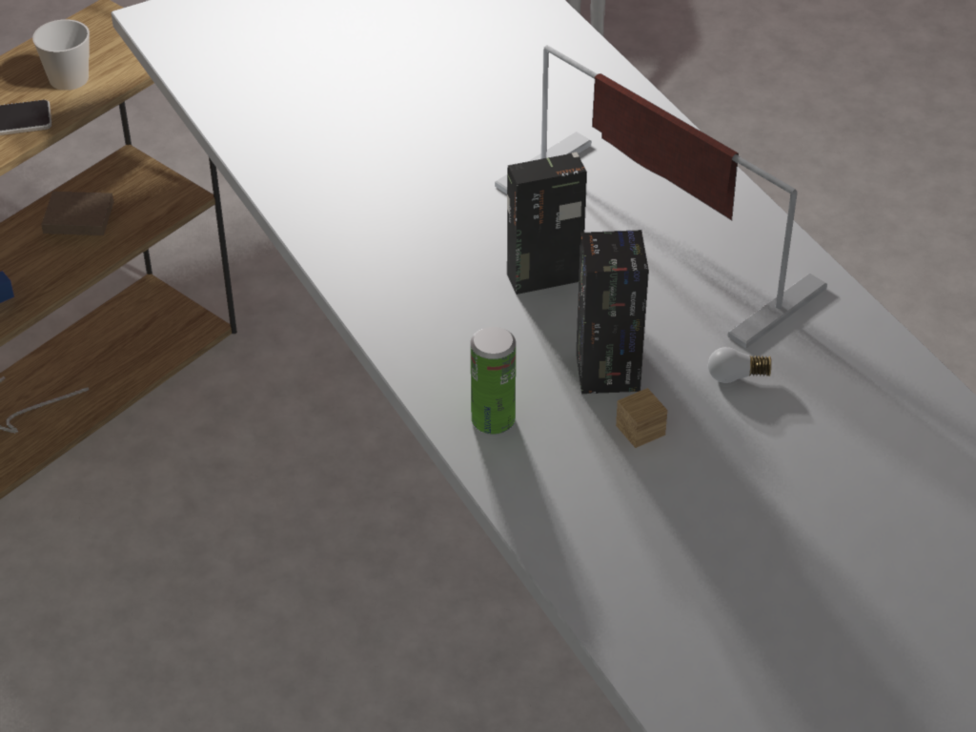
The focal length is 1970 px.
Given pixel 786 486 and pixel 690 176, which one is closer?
pixel 786 486

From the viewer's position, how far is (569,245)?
250.1 cm

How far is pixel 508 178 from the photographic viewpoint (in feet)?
8.016

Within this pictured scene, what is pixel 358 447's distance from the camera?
138.96 inches

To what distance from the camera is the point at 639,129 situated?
251.3cm

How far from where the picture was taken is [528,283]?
8.286 ft

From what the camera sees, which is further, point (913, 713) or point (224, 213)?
point (224, 213)

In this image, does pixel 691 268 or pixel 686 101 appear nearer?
pixel 691 268

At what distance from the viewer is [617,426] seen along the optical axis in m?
2.363

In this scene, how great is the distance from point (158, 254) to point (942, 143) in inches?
64.86

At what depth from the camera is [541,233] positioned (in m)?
2.474

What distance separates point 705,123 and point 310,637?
157.0cm

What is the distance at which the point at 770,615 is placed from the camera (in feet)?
7.080

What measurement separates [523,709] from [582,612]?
3.272ft

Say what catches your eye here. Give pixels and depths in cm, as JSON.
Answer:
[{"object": "block", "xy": [641, 417], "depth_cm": 231.5}, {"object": "box", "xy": [545, 221], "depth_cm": 246.1}]

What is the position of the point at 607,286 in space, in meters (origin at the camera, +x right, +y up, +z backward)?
(0.138, 0.092, -2.282)

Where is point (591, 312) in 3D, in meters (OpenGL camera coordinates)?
(0.121, 0.063, -2.309)

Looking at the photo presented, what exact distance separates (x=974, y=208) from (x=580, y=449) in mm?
1929
